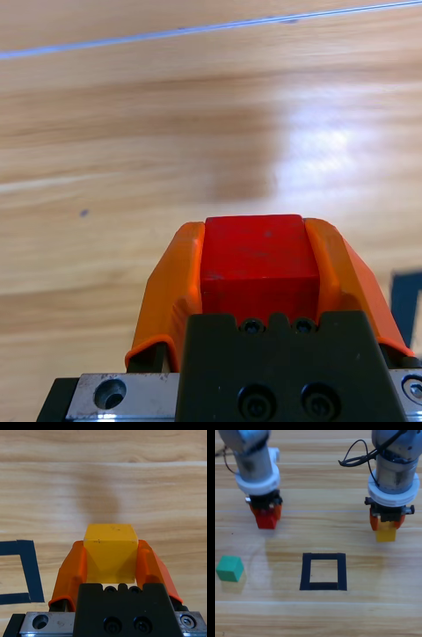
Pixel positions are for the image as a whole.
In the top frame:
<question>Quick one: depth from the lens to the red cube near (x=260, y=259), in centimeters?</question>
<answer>11.2</answer>
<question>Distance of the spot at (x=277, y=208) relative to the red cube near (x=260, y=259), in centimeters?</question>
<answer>9.6</answer>
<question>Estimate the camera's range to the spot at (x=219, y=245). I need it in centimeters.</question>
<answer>12.0</answer>
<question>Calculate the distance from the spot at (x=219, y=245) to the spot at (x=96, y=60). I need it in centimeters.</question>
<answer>11.9</answer>
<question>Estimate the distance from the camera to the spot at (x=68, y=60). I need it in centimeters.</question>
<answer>17.6</answer>
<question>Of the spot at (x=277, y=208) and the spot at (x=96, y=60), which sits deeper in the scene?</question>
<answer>spot at (x=277, y=208)</answer>
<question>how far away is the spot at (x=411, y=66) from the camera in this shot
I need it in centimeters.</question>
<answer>16.5</answer>
